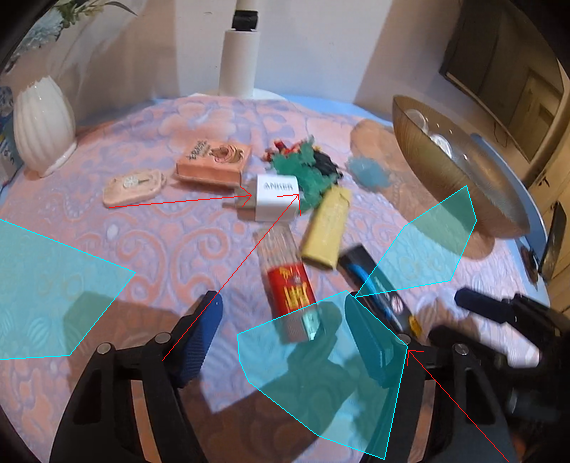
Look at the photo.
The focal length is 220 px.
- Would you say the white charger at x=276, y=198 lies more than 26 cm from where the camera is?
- No
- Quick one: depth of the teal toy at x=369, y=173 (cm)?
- 19.5 cm
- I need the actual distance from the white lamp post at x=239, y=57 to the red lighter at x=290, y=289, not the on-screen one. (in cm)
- 26.6 cm
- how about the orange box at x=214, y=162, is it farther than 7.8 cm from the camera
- Yes
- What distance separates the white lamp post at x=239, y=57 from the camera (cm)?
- 19.6 cm
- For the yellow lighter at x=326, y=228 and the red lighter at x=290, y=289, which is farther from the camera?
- The yellow lighter
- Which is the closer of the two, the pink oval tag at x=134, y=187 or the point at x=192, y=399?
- The point at x=192, y=399
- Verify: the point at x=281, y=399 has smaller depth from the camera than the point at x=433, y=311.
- Yes
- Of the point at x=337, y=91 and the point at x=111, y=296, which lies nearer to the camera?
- The point at x=111, y=296
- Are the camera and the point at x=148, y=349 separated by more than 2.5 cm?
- Yes
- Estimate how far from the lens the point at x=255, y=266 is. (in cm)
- 13.4 cm
